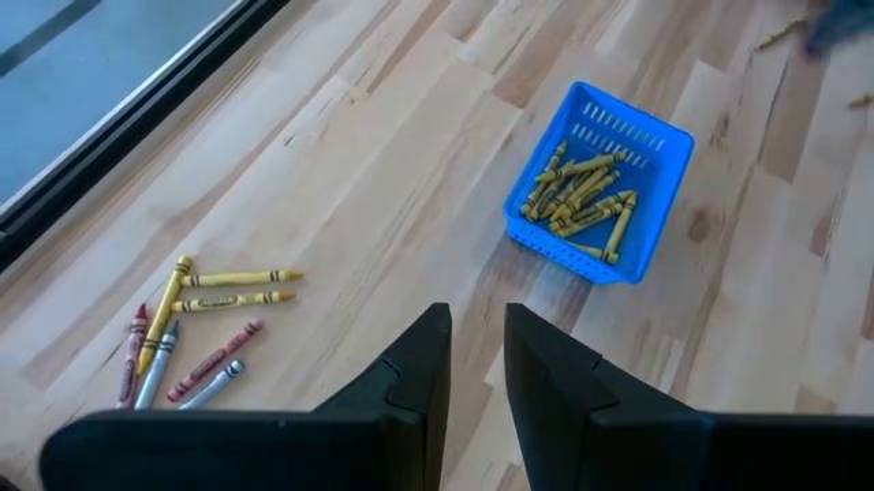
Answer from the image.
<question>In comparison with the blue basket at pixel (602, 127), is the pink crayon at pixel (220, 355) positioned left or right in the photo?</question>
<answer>left</answer>
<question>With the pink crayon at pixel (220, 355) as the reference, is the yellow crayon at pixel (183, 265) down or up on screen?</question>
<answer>up</answer>
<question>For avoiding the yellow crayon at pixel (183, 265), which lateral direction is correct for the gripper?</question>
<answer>right</answer>
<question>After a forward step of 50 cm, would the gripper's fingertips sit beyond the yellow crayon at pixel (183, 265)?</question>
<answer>yep</answer>
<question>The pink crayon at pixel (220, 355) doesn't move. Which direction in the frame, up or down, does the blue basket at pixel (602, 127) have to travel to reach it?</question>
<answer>down</answer>
